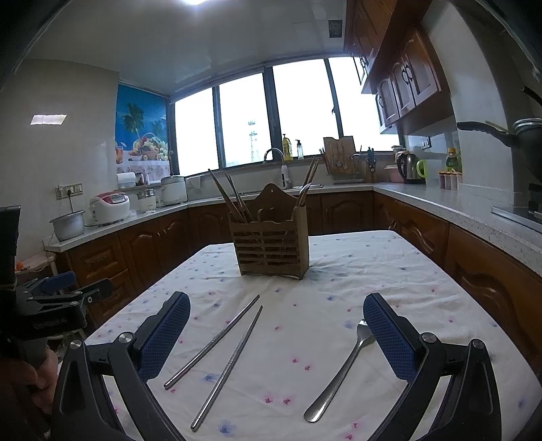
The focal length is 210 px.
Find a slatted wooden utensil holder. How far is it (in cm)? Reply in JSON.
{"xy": [270, 247], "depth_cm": 40.9}
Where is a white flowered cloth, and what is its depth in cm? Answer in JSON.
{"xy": [304, 334], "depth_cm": 24.5}
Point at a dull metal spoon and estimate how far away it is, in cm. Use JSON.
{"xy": [317, 409], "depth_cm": 13.5}
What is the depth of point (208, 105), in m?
2.073
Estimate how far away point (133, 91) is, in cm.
149.1
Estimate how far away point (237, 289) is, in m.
0.383
